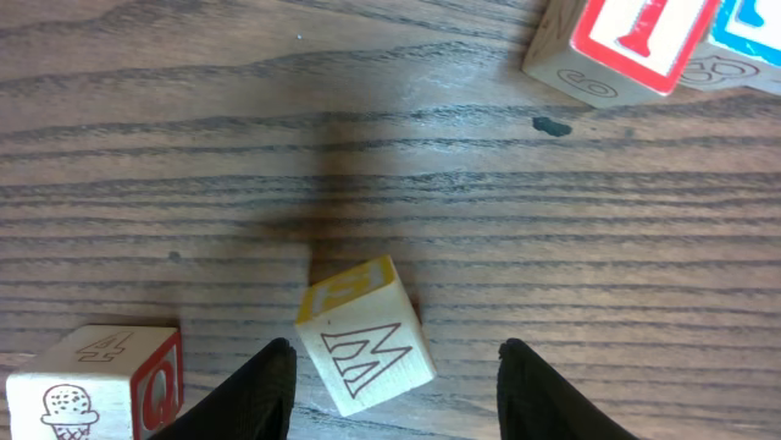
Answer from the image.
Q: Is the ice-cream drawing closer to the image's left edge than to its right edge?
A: Yes
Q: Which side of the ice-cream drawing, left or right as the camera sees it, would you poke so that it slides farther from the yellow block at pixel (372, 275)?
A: Right
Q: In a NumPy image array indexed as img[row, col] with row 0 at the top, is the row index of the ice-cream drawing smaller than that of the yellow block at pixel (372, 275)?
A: No
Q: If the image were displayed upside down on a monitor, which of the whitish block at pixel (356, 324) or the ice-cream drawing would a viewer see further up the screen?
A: The ice-cream drawing
